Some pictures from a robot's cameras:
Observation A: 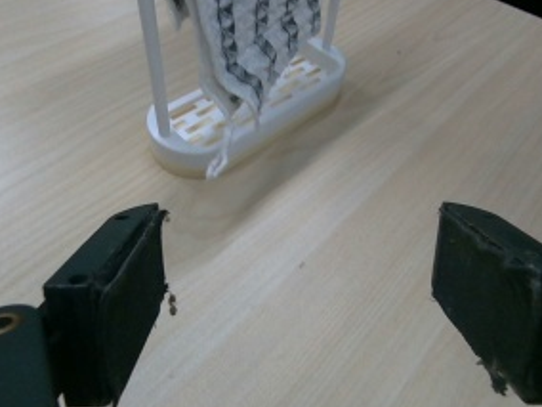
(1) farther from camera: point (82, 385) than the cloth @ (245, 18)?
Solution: No.
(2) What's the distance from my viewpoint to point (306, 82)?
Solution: 31.7 cm.
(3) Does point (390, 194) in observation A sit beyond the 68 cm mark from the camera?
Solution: No.
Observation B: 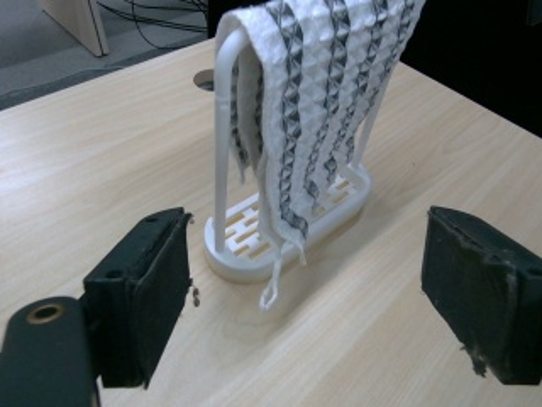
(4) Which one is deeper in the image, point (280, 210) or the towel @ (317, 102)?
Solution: Point (280, 210).
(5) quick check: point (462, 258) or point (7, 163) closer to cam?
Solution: Point (462, 258).
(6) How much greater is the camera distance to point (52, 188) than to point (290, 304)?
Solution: 4.7 cm.
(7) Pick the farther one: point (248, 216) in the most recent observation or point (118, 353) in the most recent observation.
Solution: Point (248, 216) in the most recent observation.
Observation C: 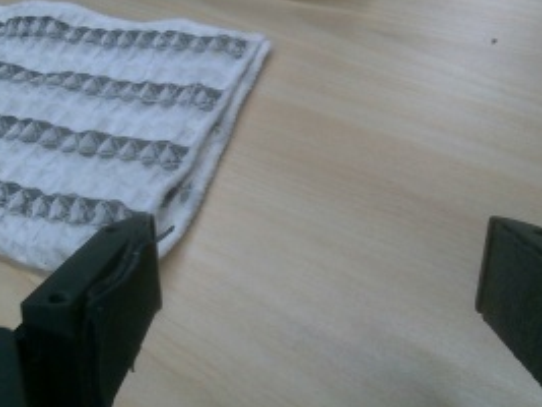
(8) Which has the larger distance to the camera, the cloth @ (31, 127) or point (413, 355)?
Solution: The cloth @ (31, 127).
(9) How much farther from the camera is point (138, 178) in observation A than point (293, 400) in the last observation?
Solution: 14.8 cm.
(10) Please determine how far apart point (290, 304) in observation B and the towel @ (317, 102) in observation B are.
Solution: 15.8 cm.
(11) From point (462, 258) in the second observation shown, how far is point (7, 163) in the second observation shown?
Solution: 39.3 cm.
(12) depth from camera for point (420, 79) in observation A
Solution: 36.0 cm.
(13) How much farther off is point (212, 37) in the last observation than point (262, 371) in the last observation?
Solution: 9.0 cm.
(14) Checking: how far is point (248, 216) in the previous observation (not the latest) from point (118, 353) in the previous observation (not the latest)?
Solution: 24.8 cm.
